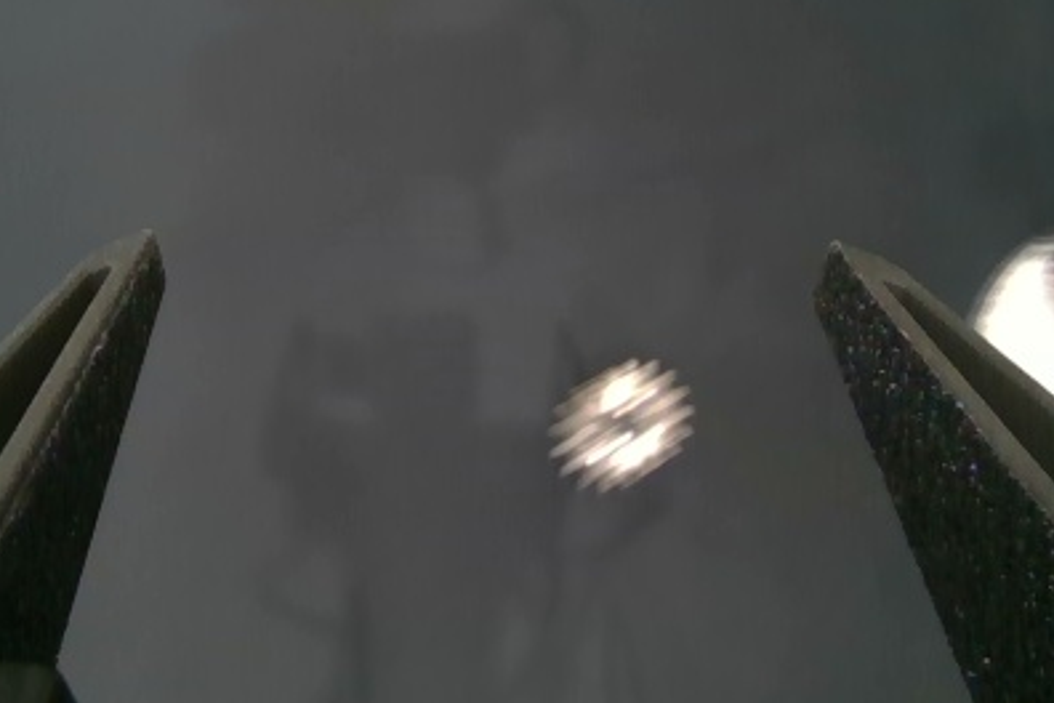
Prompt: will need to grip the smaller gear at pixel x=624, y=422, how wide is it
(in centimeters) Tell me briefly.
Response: Probably around 5.8 cm.

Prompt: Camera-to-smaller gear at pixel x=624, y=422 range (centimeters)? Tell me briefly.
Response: Roughly 34.6 cm.

